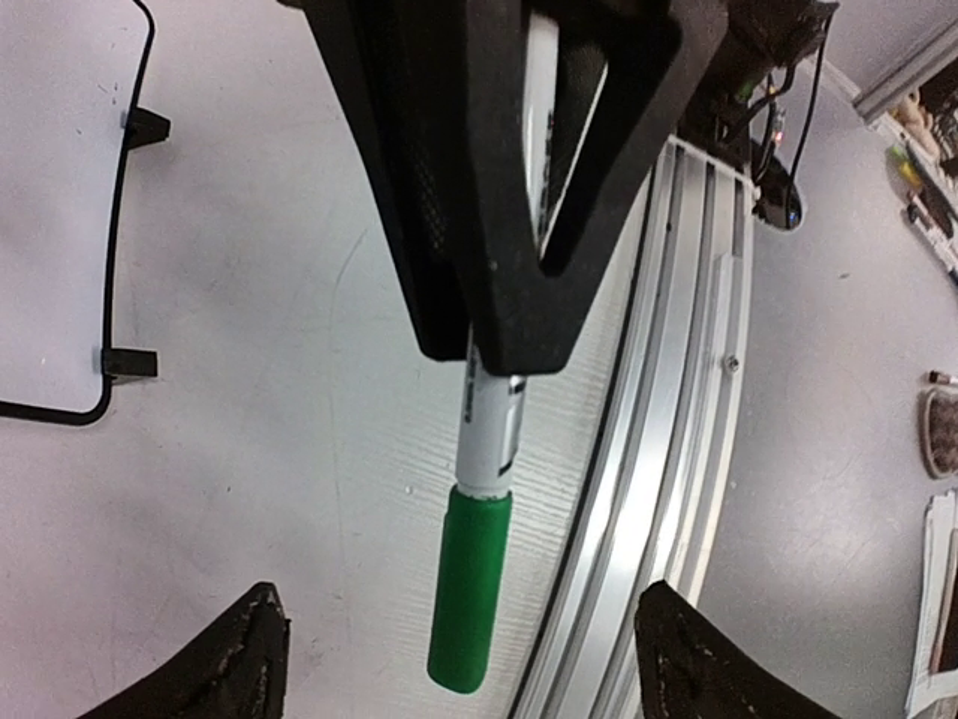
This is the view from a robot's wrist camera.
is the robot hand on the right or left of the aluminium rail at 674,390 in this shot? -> left
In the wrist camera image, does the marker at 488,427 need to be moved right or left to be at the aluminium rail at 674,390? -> right
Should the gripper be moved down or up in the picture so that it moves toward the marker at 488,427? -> up
